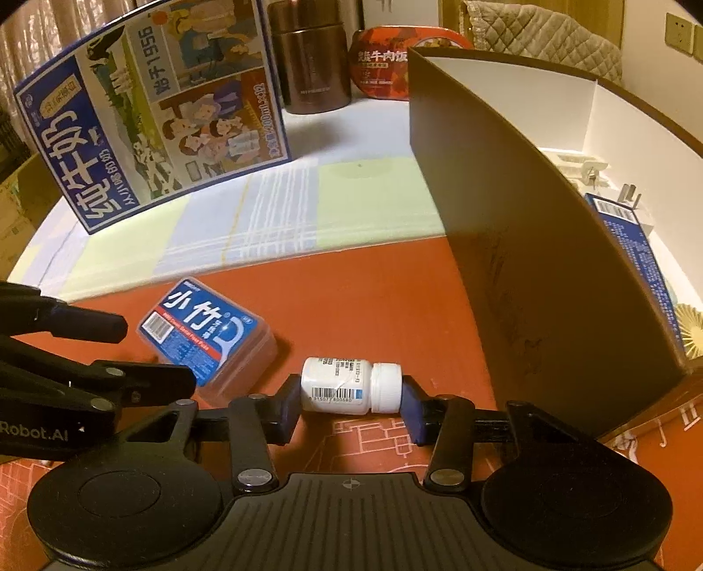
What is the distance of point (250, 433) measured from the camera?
75 millimetres

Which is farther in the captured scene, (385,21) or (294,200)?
(385,21)

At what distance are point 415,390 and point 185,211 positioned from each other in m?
0.299

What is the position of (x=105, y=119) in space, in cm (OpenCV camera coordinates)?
(-24.5, -18.4, 22.2)

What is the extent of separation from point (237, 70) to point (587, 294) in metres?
0.323

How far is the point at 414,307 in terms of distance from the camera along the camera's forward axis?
0.204 m

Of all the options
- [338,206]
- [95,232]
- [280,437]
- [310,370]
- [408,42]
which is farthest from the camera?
[408,42]

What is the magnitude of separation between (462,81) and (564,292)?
0.296 metres

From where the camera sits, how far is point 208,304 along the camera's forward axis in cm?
18.1

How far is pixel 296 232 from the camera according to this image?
25.6cm

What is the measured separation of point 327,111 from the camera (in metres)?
0.433

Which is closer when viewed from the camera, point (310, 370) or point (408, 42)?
point (310, 370)

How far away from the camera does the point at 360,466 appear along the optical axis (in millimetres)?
146

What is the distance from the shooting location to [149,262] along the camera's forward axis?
25.9 centimetres

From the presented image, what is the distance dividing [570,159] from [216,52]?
0.359 metres

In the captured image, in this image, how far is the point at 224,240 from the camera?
0.861ft

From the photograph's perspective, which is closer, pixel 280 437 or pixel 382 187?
pixel 280 437

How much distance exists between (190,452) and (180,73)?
0.318 m

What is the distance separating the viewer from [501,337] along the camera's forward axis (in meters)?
0.148

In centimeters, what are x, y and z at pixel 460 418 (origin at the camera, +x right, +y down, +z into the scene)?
(3.0, 3.1, 8.3)

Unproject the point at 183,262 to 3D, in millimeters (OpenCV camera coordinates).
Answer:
(-140, -35, 251)

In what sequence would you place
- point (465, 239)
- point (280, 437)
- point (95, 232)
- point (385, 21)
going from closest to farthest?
point (280, 437), point (465, 239), point (95, 232), point (385, 21)

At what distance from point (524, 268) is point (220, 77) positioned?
303mm
